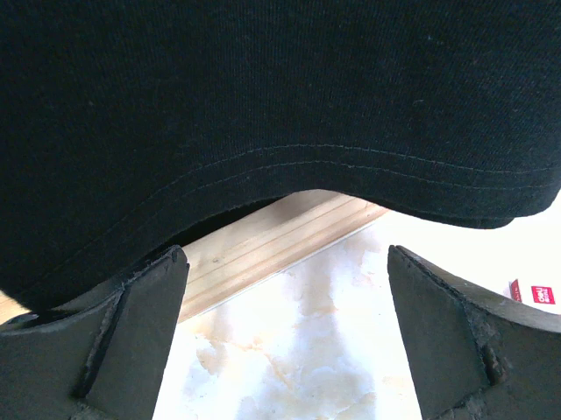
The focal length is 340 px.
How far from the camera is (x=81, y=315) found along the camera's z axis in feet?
0.250

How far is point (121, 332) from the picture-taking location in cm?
9.2

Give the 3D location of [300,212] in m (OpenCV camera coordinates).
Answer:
(0.009, 0.001, 0.193)

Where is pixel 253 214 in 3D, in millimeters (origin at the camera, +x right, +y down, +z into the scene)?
(-17, 2, 190)

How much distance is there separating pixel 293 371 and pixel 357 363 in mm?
36

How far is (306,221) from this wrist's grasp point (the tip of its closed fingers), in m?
0.055

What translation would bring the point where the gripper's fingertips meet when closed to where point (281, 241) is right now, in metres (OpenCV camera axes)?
(-0.003, -0.001, 0.054)

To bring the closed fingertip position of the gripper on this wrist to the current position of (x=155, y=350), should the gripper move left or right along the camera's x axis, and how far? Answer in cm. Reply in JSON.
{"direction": "left", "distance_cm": 4.5}

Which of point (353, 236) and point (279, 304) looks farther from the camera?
point (353, 236)

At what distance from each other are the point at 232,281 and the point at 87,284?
0.123 m

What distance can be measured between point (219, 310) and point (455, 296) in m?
0.163

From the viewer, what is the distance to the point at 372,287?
217 millimetres

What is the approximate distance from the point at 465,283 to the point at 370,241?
0.138 m

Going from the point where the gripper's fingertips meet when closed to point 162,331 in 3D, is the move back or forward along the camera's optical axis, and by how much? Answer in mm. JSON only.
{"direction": "back", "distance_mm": 28}

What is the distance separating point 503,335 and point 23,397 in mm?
92

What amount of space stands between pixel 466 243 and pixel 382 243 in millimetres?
54

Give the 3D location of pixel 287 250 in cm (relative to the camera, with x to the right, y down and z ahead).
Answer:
(0.1, 2.5, 21.4)

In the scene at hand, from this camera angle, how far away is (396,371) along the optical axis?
0.187 meters

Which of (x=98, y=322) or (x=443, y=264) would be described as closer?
(x=98, y=322)

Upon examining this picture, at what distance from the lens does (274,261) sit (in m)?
0.217

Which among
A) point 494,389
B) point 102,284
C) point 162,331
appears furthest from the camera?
point 162,331

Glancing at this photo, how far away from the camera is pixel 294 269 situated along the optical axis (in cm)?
23.0

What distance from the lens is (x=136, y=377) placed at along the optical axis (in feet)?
0.331

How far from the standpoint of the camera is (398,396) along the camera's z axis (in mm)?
179

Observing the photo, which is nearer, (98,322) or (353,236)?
(98,322)

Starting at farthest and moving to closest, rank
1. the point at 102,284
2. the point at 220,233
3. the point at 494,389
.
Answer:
the point at 220,233 > the point at 102,284 > the point at 494,389

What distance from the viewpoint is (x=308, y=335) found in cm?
20.5
